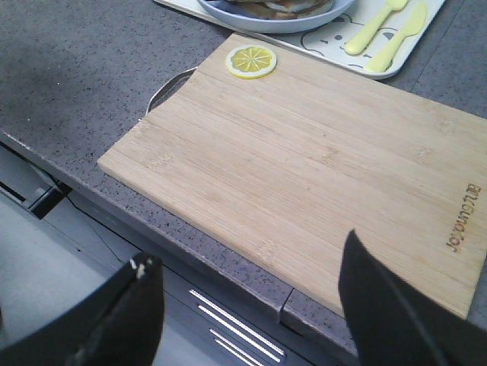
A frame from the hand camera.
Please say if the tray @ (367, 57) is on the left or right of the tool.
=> right
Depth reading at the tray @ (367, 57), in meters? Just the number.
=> 0.446
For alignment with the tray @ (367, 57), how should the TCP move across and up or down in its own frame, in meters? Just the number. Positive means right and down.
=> (0.144, -0.043)
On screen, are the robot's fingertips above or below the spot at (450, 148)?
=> below
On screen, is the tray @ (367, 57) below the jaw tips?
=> no
